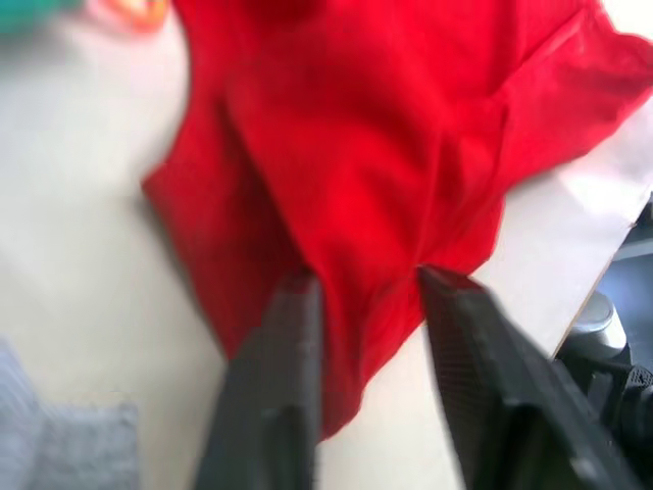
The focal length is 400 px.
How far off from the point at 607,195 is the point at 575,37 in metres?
0.102

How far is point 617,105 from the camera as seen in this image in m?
0.248

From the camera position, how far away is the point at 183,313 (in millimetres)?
121

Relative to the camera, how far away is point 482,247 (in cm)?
16.8

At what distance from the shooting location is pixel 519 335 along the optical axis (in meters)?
0.068

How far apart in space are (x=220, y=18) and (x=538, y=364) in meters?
0.163

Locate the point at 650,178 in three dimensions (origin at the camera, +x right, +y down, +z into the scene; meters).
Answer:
(0.240, -0.048, 0.292)

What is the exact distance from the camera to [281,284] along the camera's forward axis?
0.083 m

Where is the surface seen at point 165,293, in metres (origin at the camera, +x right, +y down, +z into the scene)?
(-0.048, 0.015, 0.122)

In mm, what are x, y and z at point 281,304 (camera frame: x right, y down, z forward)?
(-8, 11, 75)

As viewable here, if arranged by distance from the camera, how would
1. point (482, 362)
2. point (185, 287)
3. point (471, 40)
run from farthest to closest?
point (471, 40), point (185, 287), point (482, 362)

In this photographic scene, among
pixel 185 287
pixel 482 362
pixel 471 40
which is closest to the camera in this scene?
pixel 482 362

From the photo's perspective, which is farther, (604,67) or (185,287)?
(604,67)

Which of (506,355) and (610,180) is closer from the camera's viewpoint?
(506,355)

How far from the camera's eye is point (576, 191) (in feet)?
0.804

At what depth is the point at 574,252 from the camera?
224 mm

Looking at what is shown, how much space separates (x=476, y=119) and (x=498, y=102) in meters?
0.023

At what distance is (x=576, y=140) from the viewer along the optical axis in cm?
22.9

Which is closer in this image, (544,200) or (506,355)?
(506,355)

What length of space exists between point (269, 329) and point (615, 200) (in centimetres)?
28.4

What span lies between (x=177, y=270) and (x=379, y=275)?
0.209ft

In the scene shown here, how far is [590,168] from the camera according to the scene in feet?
0.858
